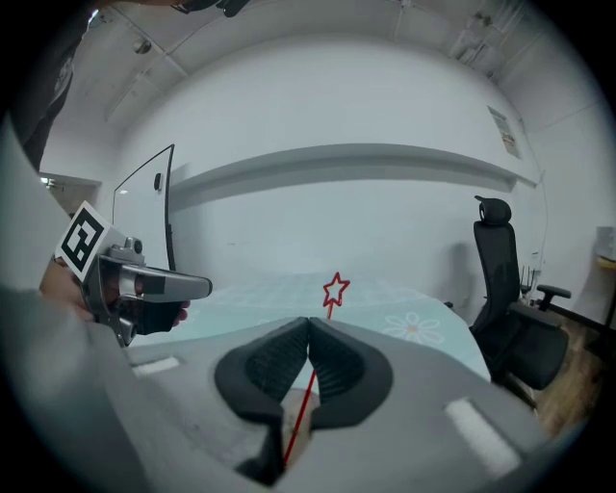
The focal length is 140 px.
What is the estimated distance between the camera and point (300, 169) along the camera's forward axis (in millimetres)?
880

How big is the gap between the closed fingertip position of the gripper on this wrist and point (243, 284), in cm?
78.9

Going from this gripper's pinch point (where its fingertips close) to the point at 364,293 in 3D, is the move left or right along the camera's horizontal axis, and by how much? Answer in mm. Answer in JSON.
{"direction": "right", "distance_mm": 235}

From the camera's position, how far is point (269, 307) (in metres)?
0.500

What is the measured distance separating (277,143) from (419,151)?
86.8 centimetres

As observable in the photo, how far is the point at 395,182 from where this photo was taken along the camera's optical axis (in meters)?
0.820

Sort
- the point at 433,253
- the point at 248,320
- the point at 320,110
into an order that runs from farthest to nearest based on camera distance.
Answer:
the point at 433,253, the point at 320,110, the point at 248,320

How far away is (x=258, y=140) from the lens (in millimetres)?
735

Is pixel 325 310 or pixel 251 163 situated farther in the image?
pixel 251 163

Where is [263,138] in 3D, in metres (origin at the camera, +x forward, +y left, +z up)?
(0.731, 0.269, 0.635)

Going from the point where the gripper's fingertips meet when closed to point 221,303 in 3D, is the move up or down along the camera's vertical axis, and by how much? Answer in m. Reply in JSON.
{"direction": "down", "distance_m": 0.192}

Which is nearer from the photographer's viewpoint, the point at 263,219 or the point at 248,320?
the point at 248,320

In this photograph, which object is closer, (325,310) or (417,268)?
(325,310)

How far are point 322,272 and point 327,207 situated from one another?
0.407 meters

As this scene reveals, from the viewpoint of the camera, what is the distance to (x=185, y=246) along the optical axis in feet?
3.377

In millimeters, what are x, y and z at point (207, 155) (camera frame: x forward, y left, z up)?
(777, 686, 607)

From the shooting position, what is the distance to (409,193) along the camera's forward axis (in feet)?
2.669

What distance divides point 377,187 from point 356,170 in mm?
170

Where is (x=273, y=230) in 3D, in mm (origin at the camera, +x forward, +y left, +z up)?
(928, 225, 93)

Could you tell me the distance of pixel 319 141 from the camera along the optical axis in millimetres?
700

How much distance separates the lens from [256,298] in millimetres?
592

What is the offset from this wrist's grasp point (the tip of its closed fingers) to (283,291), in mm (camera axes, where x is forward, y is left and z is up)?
(549, 110, -164)

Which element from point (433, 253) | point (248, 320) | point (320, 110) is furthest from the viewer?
point (433, 253)

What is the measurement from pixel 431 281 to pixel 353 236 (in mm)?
671

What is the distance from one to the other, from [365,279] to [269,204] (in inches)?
28.85

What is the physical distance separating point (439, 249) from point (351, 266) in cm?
65.2

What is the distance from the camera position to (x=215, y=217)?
972 mm
